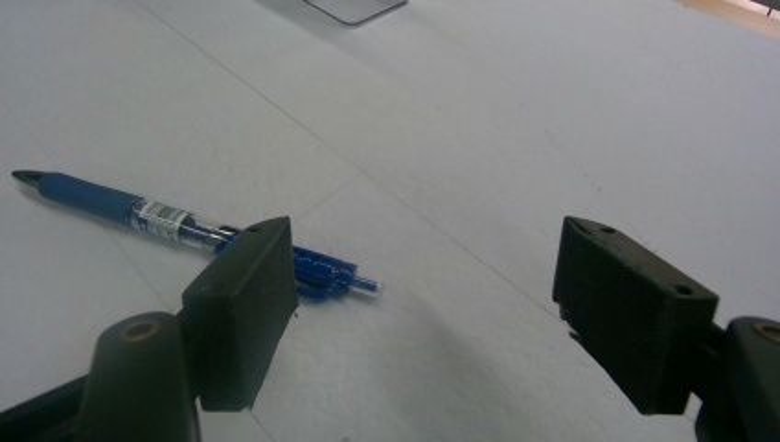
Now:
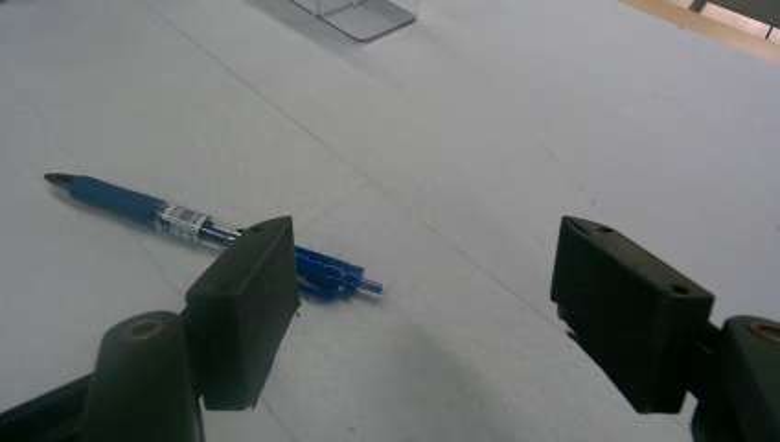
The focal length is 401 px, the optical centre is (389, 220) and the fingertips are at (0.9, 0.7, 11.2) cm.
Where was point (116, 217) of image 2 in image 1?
[90, 216]
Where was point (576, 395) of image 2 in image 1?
[586, 396]
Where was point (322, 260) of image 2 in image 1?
[312, 257]
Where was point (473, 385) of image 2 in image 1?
[476, 388]
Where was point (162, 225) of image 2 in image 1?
[140, 223]
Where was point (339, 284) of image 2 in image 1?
[331, 283]
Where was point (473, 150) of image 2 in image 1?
[471, 137]
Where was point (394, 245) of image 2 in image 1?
[389, 240]
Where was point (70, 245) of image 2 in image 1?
[41, 247]
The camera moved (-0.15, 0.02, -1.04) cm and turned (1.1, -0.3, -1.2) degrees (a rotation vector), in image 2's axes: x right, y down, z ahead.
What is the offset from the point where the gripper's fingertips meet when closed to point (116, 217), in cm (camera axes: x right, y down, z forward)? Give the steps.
In image 1: (90, 216)
Lens distortion: small
Without the rotation = (90, 216) rotated by (-1.1, 0.3, 1.2) degrees = (93, 217)
Shift in x = 93 − 116 = -23 px
Pixels from centre = 93 − 389 = -296 px
Depth = (focal length × move right − pixels from centre × move ahead) / shift = (401 × (-0.15) − (-296) × (-1.04)) / (-23) = (-60.15 − 307.84) / (-23) = -367.99 / (-23) = 16.0 cm
Right of the camera = (x − centre x) × depth / focal length = (116 − 389) × 16.0 / 401 = -10.9 cm
Down from the camera = (y − centre y) × depth / focal length = (217 − 220) × 16.0 / 401 = -0.1 cm
Offset = (right, down, depth) − fingertips = (-10.9, -0.1, 16.0) − (0.9, 0.7, 11.2) = (-11.8, -0.8, 4.8) cm
Between the fingers? no
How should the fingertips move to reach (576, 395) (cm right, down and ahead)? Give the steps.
In image 1: (586, 396)
Lens distortion: small
Without the rotation = (586, 396) rotated by (-1.1, 0.3, 1.2) degrees = (587, 410)
Shift in y = 410 − 395 = 15 px
Pixels from centre = 410 − 220 = 190 px
Depth = (focal length × move down − pixels from centre × move ahead) / shift = (401 × 0.02 − 190 × (-1.04)) / 15 = (8.02 − (-197.6)) / 15 = 205.62 / 15 = 13.7 cm
Right of the camera = (x − centre x) × depth / focal length = (576 − 389) × 13.7 / 401 = 6.4 cm
Down from the camera = (y − centre y) × depth / focal length = (395 − 220) × 13.7 / 401 = 6.0 cm
Offset = (right, down, depth) − fingertips = (6.4, 6.0, 13.7) − (0.9, 0.7, 11.2) = (5.5, 5.3, 2.5) cm
Between the fingers? no
